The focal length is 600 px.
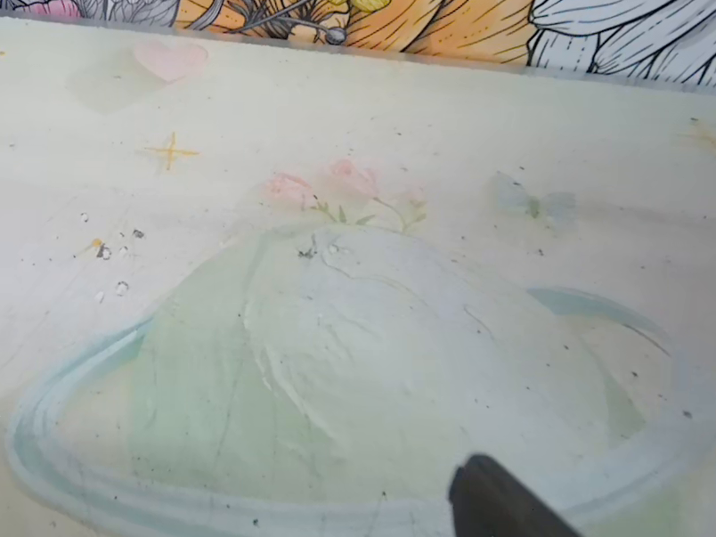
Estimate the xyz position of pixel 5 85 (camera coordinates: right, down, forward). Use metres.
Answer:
(-0.211, -0.101, 0.317)

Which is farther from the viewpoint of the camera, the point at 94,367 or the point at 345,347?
the point at 345,347

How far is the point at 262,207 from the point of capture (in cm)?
30.8

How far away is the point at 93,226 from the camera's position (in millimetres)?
270

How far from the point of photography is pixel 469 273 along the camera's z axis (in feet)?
1.039

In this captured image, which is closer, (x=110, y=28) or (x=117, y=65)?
(x=117, y=65)

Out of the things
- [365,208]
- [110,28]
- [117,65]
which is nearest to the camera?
[365,208]

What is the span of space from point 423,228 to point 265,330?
0.344ft

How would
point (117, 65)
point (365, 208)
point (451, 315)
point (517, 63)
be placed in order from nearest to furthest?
1. point (451, 315)
2. point (365, 208)
3. point (117, 65)
4. point (517, 63)

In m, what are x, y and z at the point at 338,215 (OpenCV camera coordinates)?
(-0.011, -0.026, 0.319)

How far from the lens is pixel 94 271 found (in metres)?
0.255

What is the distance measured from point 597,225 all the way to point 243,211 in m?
0.181

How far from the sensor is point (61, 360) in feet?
0.739

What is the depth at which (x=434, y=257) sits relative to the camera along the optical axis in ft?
1.042

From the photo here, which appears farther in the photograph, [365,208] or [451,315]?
[365,208]

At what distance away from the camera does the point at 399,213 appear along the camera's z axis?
1.088 feet

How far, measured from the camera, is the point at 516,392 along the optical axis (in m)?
0.280

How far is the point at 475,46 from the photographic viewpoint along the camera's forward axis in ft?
1.585

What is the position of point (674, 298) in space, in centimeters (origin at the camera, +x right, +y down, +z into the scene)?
(13.5, 0.8, 34.1)

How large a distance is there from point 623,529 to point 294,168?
0.621 feet

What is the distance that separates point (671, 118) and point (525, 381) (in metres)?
0.246

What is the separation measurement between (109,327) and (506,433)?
157 mm

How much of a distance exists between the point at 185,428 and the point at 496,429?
11.7 cm
